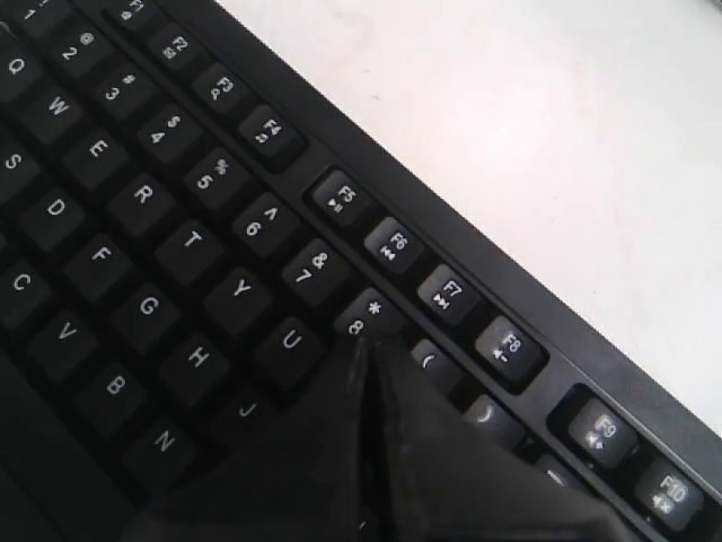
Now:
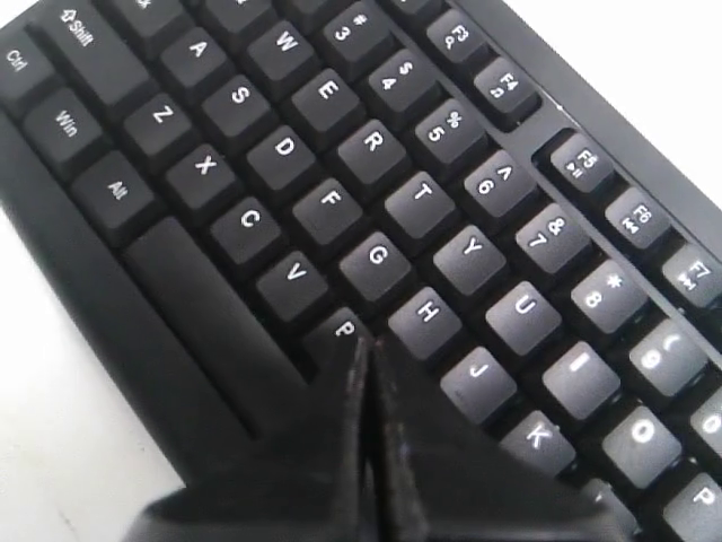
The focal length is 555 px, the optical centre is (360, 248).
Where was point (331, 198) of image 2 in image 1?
[101, 254]
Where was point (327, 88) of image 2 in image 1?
[97, 147]
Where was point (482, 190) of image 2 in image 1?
[250, 232]
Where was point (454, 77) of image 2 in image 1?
[222, 126]
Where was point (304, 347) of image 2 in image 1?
[75, 406]
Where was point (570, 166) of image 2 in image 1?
[331, 201]
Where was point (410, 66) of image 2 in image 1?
[177, 119]
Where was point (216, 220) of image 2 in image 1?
out of view
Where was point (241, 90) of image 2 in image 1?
[12, 156]
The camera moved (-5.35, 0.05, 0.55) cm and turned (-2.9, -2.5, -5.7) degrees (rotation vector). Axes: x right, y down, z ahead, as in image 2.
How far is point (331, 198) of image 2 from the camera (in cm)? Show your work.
Same point in image 1: (101, 254)
Lens distortion: small
Without the rotation = (101, 254) rotated by (2.9, 2.5, 5.7) degrees = (131, 202)
Shift in x = 131 - 331 = -200 px
Pixels from centre = 131 - 360 = -229 px
Depth = (focal length * move right - pixels from centre * move ahead) / shift = (555 * (-5.35) - (-229) * 0.55) / (-200) = (-2969.25 - (-125.95)) / (-200) = -2843.3 / (-200) = 14.2 cm
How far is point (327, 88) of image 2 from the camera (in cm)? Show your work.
Same point in image 1: (97, 147)
Lens distortion: small
Without the rotation = (97, 147) rotated by (2.9, 2.5, 5.7) degrees = (136, 96)
Shift in x = 136 - 327 = -191 px
Pixels from centre = 136 - 360 = -224 px
Depth = (focal length * move right - pixels from centre * move ahead) / shift = (555 * (-5.35) - (-224) * 0.55) / (-191) = (-2969.25 - (-123.2)) / (-191) = -2846.05 / (-191) = 14.9 cm
